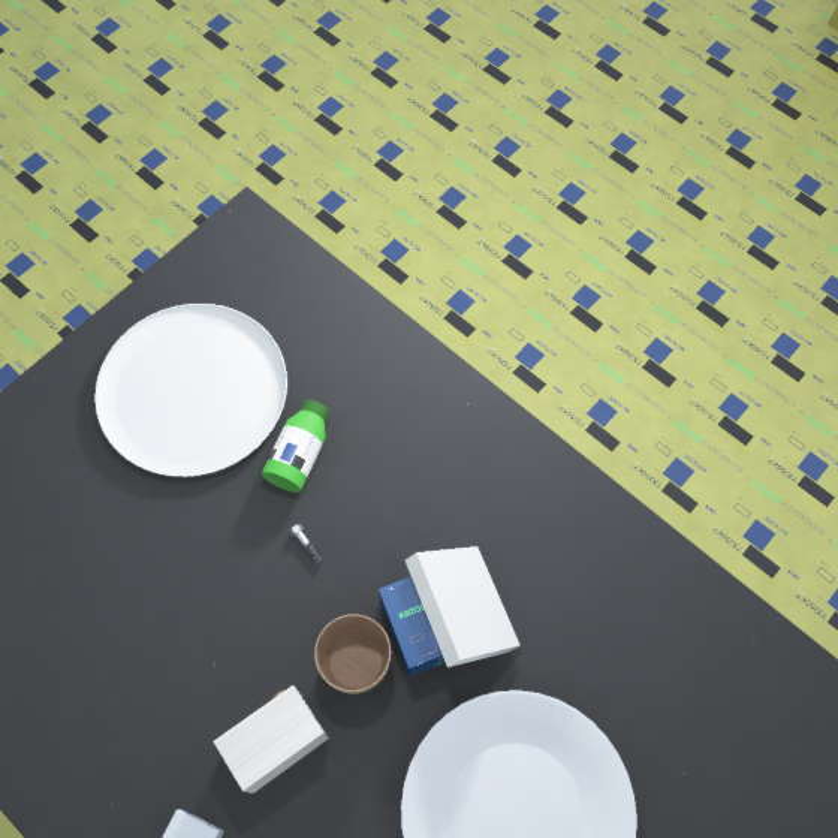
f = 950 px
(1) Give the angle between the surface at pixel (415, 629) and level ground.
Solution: 0 deg
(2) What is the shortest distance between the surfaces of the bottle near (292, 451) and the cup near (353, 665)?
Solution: 6 in
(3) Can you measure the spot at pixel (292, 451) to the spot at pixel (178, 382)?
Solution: 7 in
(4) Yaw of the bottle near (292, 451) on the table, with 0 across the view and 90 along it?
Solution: 69 deg
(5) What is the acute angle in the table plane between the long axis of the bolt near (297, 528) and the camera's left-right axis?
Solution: 53 deg
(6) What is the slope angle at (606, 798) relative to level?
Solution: 28 deg
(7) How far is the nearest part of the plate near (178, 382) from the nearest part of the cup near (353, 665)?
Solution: 8 in
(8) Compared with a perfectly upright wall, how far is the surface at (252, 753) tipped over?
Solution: 90 deg
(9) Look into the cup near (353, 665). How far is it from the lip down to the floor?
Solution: 2 in
